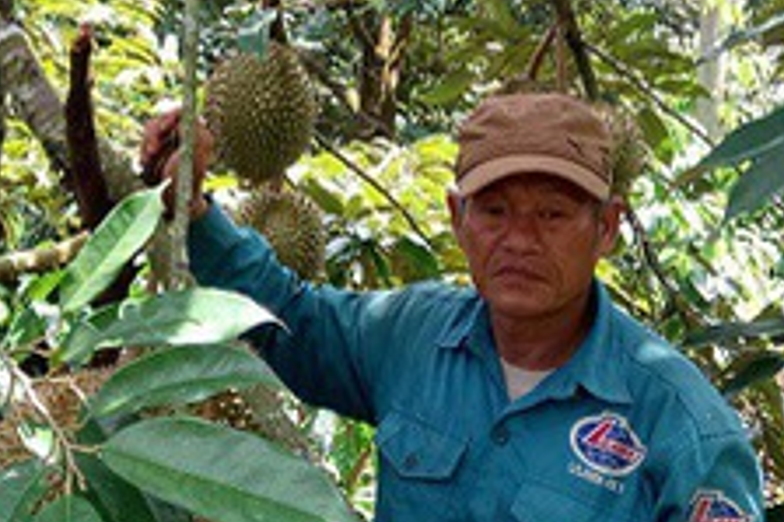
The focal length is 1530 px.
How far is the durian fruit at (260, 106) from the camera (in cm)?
167.1
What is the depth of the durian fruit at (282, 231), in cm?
181.1
